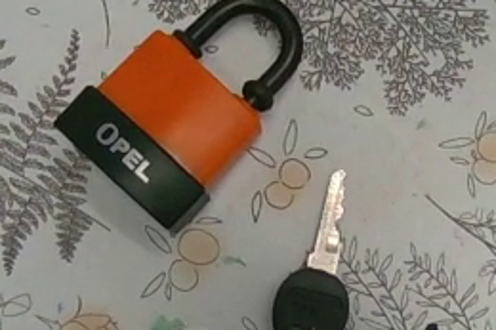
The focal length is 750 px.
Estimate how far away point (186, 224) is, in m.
0.223
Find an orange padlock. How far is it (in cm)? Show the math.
Position in the image: (161, 123)
Edges: (113, 180), (277, 0)
Span in the image = √((277 − 113)² + (180 − 0)²) = 244 px
Real span ≈ 7.2 cm
Distance from the camera = focal length × real span / span in the image = 750 × 7.2 / 244 = 22.1 cm
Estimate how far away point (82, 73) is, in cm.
23.2
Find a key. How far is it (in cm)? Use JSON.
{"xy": [310, 302], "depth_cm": 22.2}
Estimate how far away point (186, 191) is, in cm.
20.9
